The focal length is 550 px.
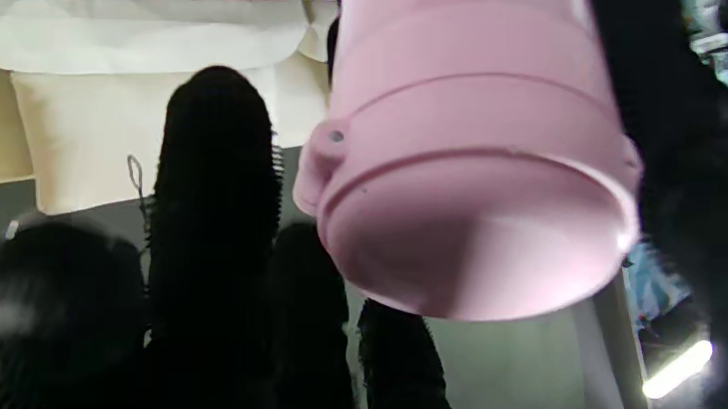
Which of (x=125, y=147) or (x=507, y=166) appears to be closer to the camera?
(x=507, y=166)

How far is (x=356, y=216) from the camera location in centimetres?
8.9

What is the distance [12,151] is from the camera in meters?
0.508

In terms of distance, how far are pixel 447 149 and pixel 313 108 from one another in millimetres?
701

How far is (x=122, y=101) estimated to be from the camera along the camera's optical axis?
0.585 metres

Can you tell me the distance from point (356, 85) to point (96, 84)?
0.563 m

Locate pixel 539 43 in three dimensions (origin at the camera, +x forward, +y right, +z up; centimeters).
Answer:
(9.1, 2.8, 2.6)

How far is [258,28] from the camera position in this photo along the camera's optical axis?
692mm

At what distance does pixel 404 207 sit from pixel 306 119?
68.7 centimetres

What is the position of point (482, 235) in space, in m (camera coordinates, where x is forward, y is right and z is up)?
(0.089, 0.019, -0.005)

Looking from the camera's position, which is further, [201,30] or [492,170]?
[201,30]

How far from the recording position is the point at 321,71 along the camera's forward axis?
2.550 feet

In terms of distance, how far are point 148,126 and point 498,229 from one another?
59.2 centimetres

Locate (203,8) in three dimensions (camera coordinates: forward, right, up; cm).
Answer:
(63.7, -19.4, 23.6)

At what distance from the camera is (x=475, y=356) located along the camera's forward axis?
3.202 ft

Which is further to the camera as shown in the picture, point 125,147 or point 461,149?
point 125,147

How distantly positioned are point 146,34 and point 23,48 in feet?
0.428

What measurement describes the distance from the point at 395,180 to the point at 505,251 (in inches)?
0.88

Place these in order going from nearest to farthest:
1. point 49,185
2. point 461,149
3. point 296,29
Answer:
1. point 461,149
2. point 49,185
3. point 296,29

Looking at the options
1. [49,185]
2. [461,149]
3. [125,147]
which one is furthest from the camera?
[125,147]

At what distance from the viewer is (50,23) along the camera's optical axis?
522 millimetres

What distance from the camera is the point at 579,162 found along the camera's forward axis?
8.3 centimetres

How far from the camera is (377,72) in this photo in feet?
0.307
